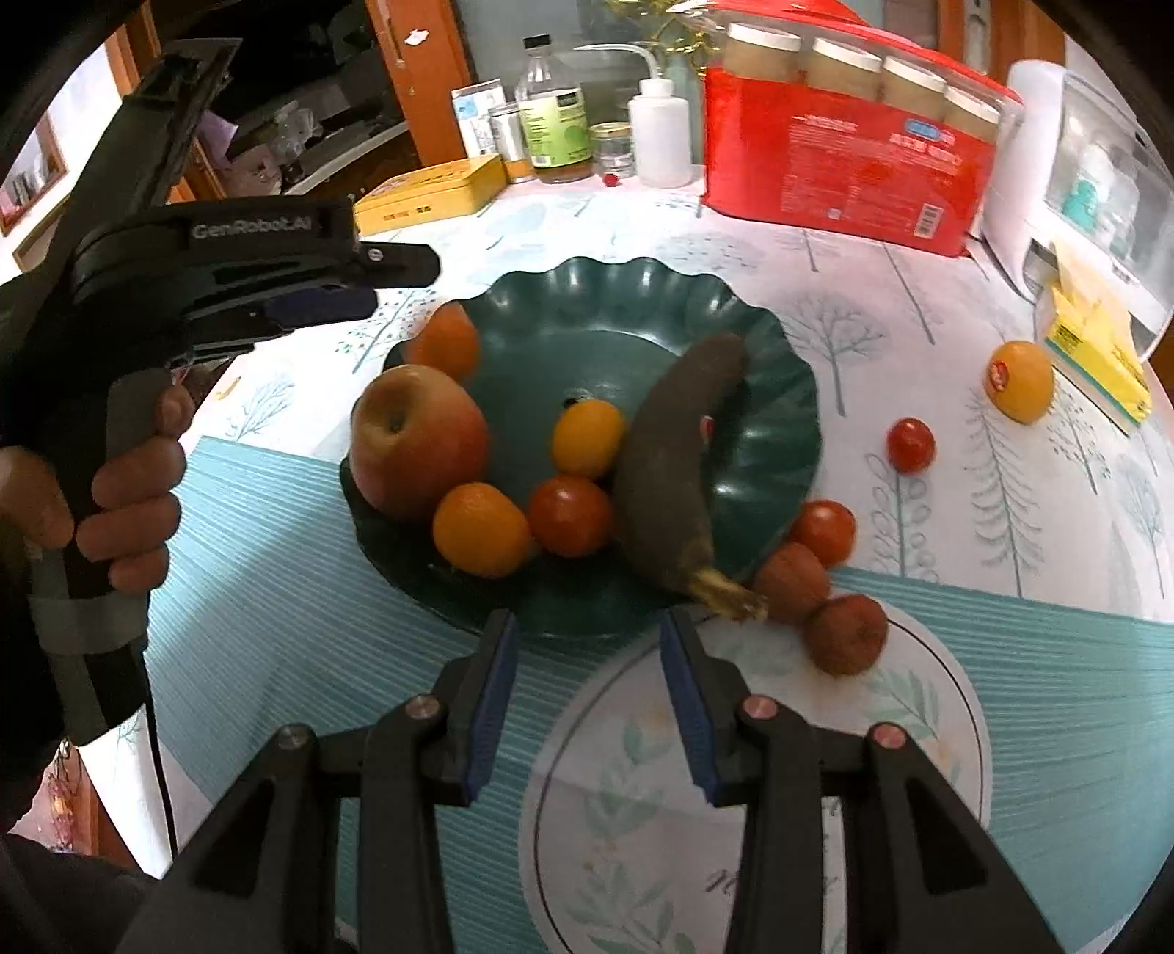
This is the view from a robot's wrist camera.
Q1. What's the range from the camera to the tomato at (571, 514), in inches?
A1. 6.7

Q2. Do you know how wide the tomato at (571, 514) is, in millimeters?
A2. 33

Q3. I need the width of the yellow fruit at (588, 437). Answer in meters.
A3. 0.029

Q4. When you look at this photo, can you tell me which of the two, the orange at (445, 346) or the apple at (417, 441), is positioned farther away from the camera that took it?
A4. orange

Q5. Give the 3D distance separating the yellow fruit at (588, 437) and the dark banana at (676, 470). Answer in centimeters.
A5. 4.1

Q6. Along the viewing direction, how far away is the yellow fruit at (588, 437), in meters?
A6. 0.184

